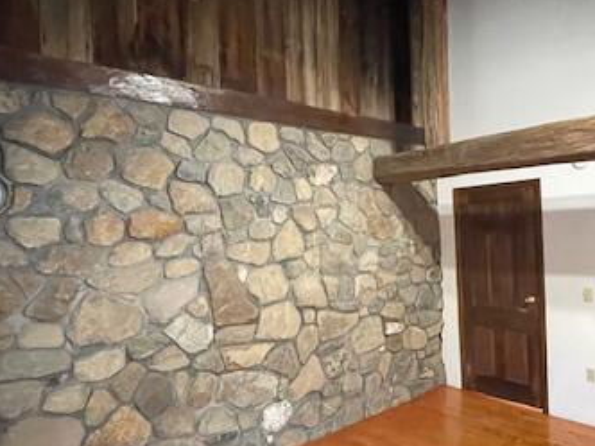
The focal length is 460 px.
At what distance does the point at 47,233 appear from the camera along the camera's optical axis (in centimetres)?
214

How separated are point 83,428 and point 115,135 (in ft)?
4.54

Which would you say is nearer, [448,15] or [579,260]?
[579,260]

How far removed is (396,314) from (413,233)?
654 millimetres

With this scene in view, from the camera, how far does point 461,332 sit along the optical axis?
3.61 meters

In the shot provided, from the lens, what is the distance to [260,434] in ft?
8.82

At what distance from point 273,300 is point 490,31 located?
2.61m

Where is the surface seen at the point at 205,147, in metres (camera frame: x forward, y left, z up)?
(2.59, 0.48, 0.40)

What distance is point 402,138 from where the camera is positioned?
3.54 metres

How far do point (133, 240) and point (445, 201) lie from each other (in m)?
2.50

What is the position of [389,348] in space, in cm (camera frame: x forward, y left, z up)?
(338, -72, -96)

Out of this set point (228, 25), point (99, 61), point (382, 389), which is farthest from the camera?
point (382, 389)

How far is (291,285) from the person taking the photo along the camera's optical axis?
112 inches

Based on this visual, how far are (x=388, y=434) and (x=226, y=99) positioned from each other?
7.65ft

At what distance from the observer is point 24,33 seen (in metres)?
2.19

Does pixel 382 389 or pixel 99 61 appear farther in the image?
pixel 382 389

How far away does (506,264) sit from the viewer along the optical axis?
3340mm

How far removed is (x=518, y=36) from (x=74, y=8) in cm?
284

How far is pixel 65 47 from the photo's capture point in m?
2.28

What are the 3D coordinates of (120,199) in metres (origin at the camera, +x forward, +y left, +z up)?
(2.32, 0.83, 0.10)

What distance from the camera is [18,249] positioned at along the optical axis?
2.07m

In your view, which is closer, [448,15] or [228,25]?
[228,25]

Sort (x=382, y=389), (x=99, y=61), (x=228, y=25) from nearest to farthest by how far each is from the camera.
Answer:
(x=99, y=61)
(x=228, y=25)
(x=382, y=389)
